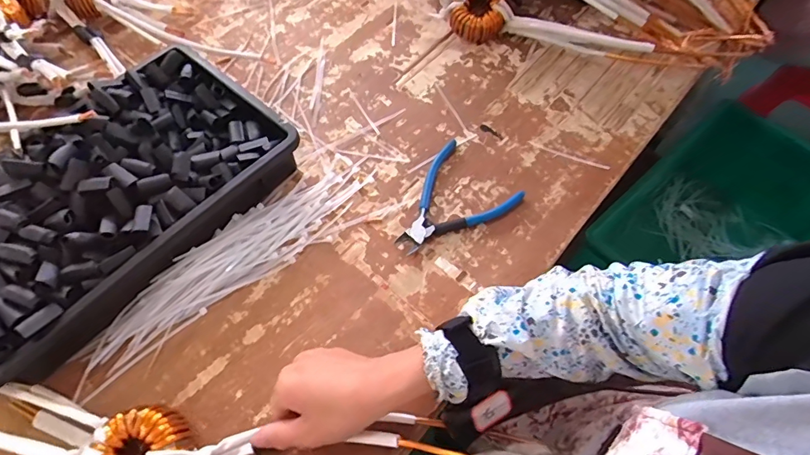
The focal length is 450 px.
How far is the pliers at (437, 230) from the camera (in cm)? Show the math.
Opposite edges: (395, 242), (525, 193)
Physical span across the line of sight: about 15.5 cm
Span in pixels = sqrt((525 - 395)^2 + (242 - 193)^2) = 139 px
Distance = focal length * physical span / span in pixels = 450 * 15.5 / 139 = 50.2 cm
